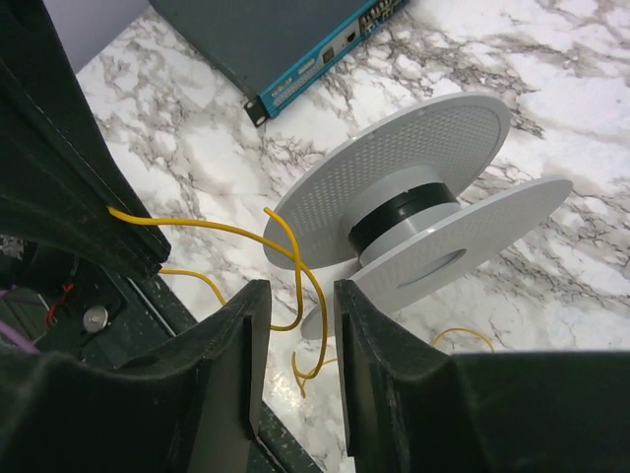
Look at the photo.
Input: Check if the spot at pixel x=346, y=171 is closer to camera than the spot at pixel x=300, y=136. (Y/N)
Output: Y
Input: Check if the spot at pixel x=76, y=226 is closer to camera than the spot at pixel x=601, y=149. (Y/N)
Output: Y
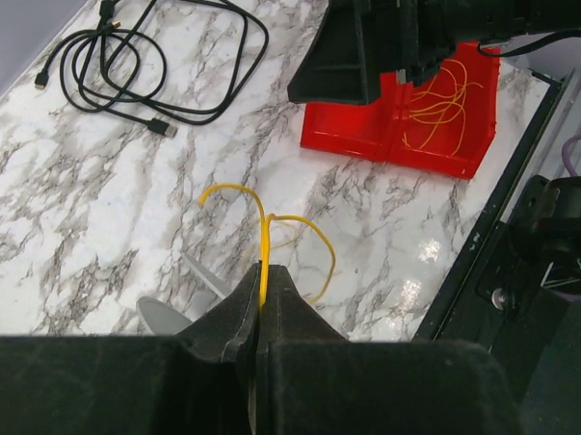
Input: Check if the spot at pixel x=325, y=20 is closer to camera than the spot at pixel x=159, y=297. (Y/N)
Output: Y
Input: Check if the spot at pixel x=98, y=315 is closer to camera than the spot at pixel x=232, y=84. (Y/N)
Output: Y
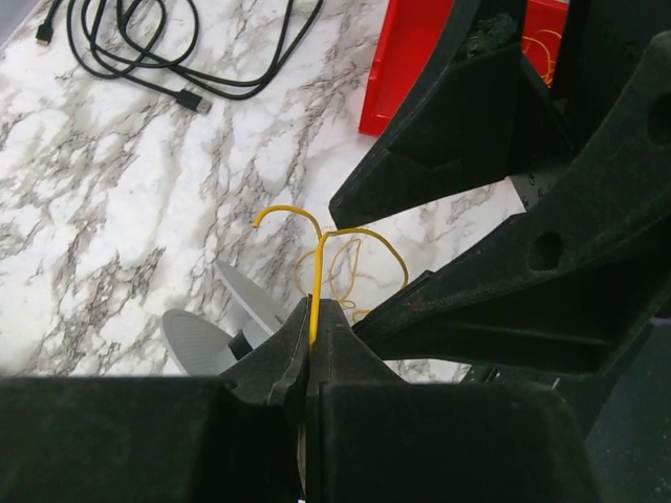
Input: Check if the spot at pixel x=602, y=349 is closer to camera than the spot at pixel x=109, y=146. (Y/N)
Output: Y
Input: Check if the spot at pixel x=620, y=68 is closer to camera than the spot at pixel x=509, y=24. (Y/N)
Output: Y
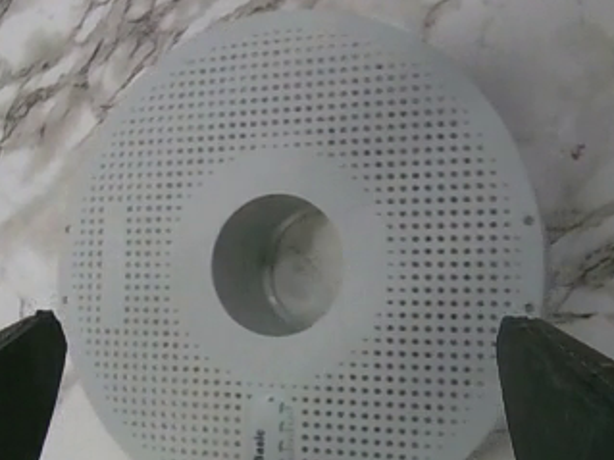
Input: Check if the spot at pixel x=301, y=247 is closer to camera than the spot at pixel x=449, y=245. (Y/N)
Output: N
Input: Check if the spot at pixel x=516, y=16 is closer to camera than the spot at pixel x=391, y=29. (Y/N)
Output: N
